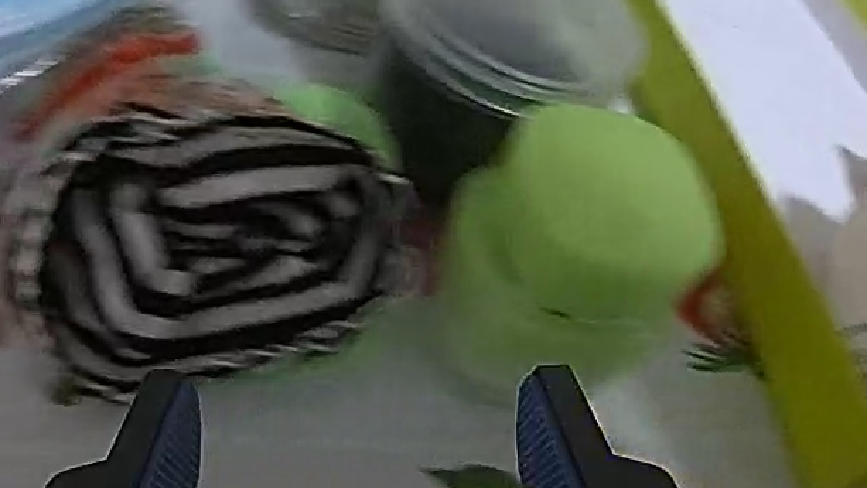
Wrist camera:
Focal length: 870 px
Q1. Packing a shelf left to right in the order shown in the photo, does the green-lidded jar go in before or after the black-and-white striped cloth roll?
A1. after

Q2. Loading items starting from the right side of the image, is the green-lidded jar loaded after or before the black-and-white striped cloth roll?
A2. before

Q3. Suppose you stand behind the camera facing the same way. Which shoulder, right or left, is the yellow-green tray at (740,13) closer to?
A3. right

